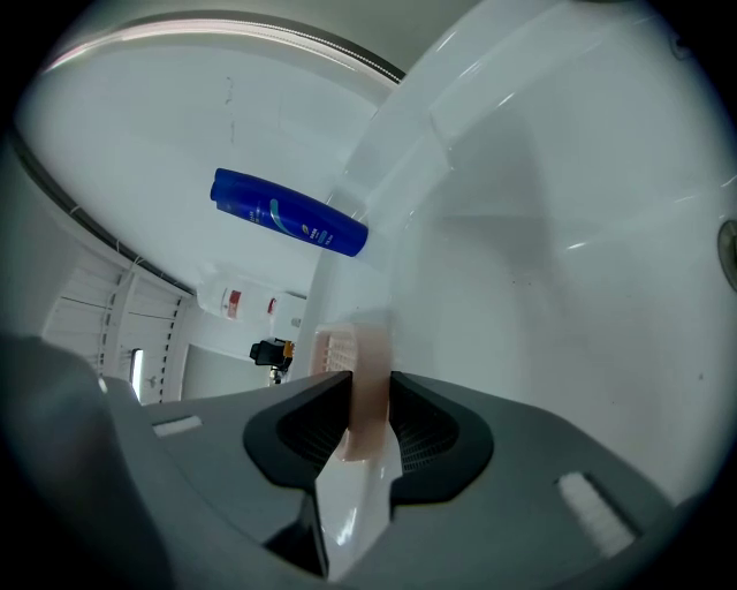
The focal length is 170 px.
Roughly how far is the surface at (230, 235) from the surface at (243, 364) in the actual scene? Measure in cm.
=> 366.8 centimetres.
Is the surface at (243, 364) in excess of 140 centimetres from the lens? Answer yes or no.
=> Yes.
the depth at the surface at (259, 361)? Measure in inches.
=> 116.5 inches.
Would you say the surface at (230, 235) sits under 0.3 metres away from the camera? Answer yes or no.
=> No.
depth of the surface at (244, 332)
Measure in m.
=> 3.072 metres.
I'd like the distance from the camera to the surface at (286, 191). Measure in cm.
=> 15.1 centimetres.
